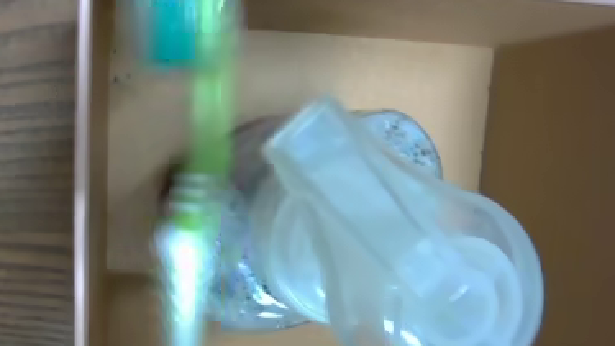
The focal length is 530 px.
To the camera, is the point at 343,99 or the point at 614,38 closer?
the point at 614,38

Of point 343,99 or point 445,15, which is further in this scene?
point 343,99

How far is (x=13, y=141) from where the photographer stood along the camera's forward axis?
21.2cm

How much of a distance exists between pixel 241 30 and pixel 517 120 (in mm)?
129

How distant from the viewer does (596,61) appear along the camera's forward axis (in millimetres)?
214

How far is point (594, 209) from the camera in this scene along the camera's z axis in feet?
0.695

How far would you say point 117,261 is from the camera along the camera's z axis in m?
0.230

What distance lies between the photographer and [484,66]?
27.5 cm

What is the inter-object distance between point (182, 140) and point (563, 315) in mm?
170

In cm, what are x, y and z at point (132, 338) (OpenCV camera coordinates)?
(-8.1, 7.7, 23.5)

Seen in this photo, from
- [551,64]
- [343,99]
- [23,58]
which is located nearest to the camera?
[23,58]

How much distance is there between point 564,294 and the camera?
22.3 cm

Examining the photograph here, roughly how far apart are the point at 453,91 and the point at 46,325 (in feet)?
0.723

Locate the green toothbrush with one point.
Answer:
(200, 115)

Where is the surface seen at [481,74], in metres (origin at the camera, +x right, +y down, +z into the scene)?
(0.082, -0.047, 0.275)

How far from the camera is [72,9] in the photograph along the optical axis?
215 millimetres

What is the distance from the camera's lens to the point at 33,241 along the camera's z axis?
21.8cm

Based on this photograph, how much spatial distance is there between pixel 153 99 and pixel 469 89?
0.497ft
